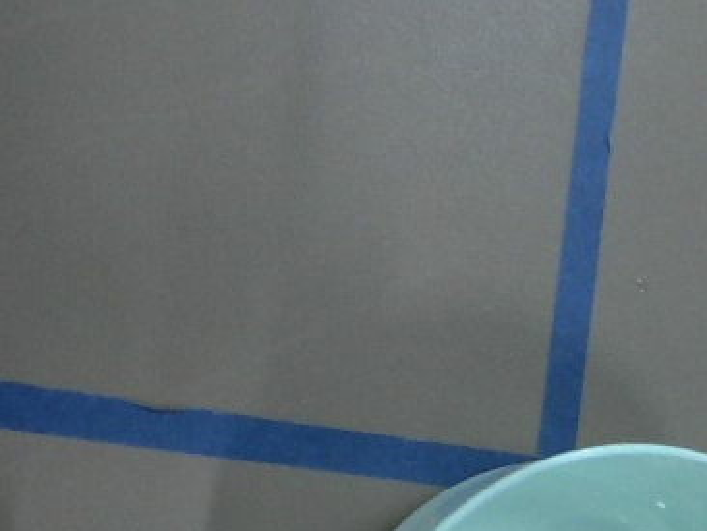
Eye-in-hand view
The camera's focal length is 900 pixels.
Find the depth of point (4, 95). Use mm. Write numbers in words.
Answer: one hundred eighty-nine millimetres
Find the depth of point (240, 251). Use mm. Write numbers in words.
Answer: one hundred ninety-nine millimetres
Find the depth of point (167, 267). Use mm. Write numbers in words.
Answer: one hundred ninety-five millimetres
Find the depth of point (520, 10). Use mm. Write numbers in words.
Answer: two hundred eighteen millimetres
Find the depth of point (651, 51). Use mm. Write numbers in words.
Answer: two hundred twenty-five millimetres
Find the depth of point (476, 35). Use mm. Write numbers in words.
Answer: two hundred fifteen millimetres
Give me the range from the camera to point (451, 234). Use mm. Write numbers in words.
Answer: two hundred ten millimetres
